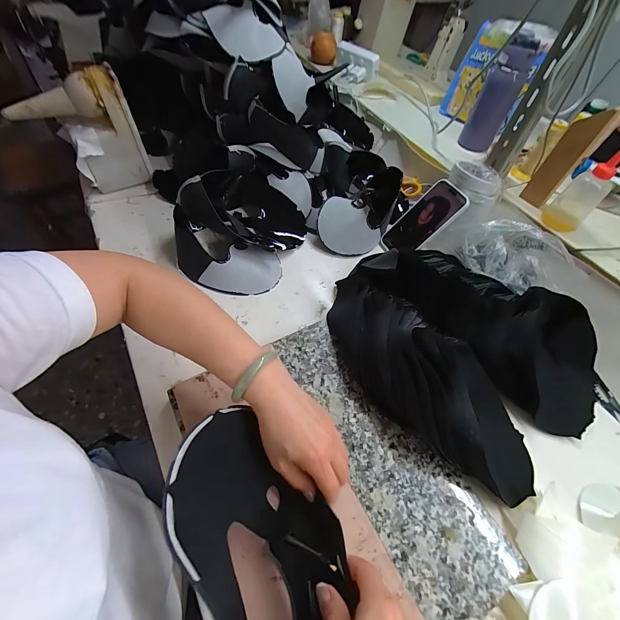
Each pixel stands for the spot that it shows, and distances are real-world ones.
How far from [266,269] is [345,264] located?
15.9cm

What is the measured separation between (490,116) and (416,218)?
0.369m

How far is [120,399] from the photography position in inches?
43.20

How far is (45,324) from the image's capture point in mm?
230

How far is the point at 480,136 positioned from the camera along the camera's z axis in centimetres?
75.3

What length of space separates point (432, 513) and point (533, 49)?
34.30 inches

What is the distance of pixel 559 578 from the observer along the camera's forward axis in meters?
0.318

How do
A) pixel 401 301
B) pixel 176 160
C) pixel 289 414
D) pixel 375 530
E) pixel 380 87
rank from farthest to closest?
pixel 380 87, pixel 176 160, pixel 401 301, pixel 375 530, pixel 289 414

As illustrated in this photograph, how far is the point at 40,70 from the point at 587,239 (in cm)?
209.1

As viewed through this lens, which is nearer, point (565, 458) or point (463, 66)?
point (565, 458)

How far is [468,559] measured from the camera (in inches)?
12.80

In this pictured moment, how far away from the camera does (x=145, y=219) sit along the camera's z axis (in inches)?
24.32

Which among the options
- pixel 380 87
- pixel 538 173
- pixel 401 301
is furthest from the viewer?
pixel 380 87

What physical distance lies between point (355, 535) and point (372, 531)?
0.071ft

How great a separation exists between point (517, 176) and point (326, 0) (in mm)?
1060

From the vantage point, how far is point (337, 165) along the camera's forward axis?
65.1 cm

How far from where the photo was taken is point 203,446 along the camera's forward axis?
11.60 inches

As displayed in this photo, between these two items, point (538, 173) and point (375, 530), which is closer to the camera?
point (375, 530)

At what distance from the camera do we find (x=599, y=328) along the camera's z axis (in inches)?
20.26

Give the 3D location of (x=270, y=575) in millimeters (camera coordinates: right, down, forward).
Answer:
(-40, 264, 299)

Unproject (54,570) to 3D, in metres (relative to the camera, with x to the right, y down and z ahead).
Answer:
(-0.159, 0.163, 0.188)

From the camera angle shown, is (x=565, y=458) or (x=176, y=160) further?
(x=176, y=160)

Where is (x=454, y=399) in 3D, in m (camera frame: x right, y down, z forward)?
(0.171, 0.106, 0.355)
